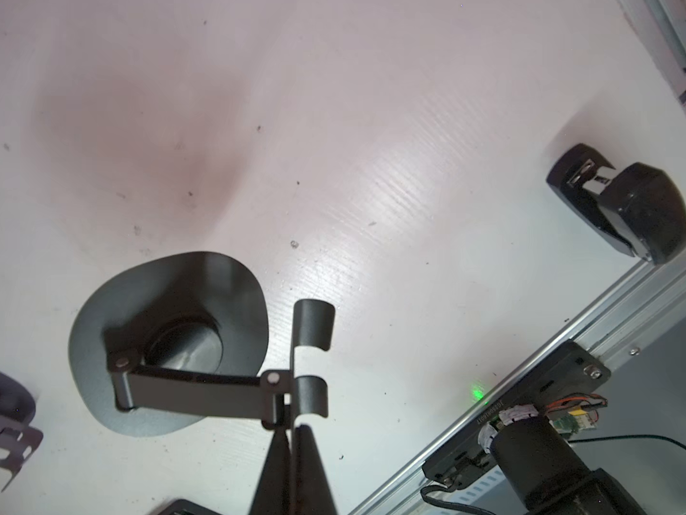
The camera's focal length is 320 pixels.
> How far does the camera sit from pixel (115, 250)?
Approximately 19.5cm.
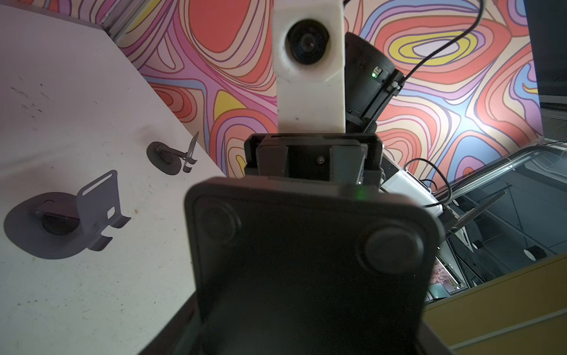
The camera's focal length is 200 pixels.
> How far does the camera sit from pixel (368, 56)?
Approximately 17.9cm.
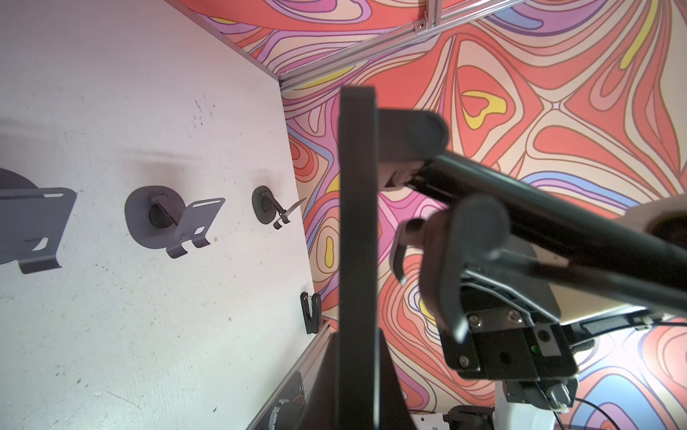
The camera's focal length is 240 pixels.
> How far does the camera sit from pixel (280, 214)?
Approximately 58.4cm.
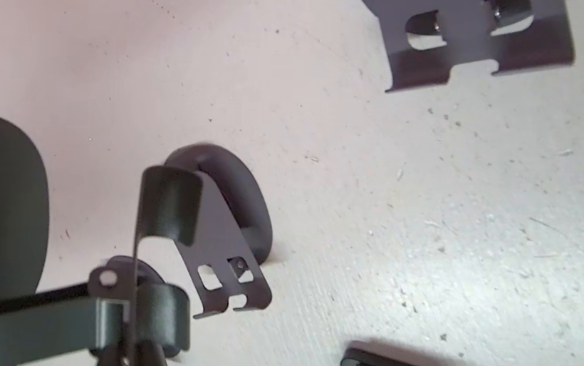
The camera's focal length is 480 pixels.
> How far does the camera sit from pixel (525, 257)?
Approximately 26.3cm.
